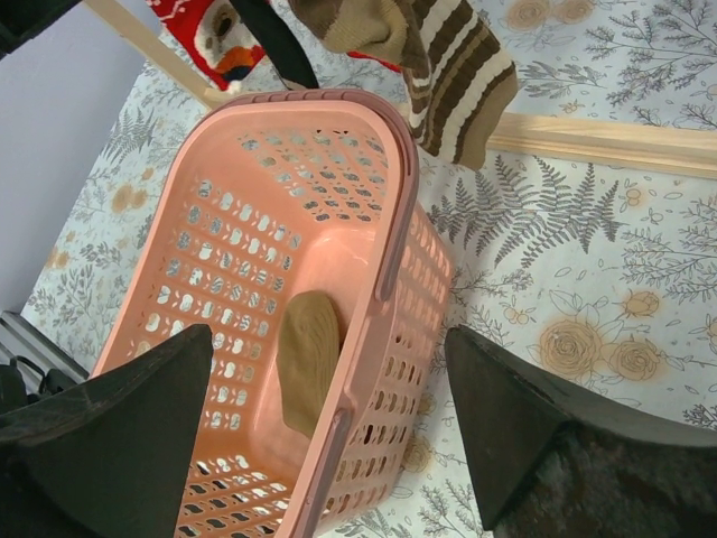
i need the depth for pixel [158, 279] 35.3 centimetres
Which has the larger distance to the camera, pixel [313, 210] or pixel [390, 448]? Pixel [313, 210]
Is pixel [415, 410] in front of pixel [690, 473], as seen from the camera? Nope
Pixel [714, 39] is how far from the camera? 37.8 centimetres
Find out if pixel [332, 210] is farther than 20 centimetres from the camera Yep
